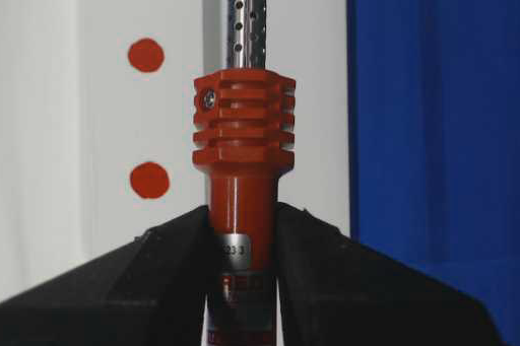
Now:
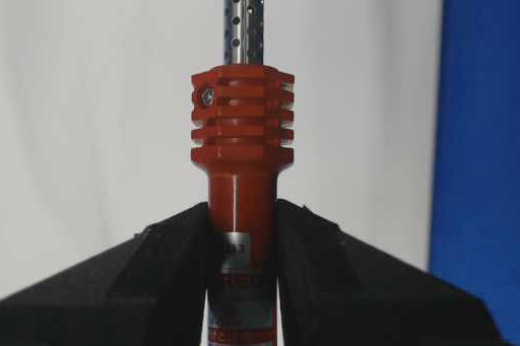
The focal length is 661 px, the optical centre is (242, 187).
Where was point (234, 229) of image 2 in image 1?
moved
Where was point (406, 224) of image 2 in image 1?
out of view
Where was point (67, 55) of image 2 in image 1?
hidden
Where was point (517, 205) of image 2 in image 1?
out of view
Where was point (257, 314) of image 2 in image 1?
moved
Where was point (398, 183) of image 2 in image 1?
out of view
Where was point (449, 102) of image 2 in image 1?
out of view
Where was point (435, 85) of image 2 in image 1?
out of view
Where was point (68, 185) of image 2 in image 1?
out of view
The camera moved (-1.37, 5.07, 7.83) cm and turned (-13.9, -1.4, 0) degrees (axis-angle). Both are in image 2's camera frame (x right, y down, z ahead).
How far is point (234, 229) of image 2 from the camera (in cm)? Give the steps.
Match in image 1: it moved, so can't triangulate
Depth ≈ 14.8 cm
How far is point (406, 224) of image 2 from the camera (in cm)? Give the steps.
Match in image 1: out of view, so can't triangulate
Depth ≈ 34.2 cm
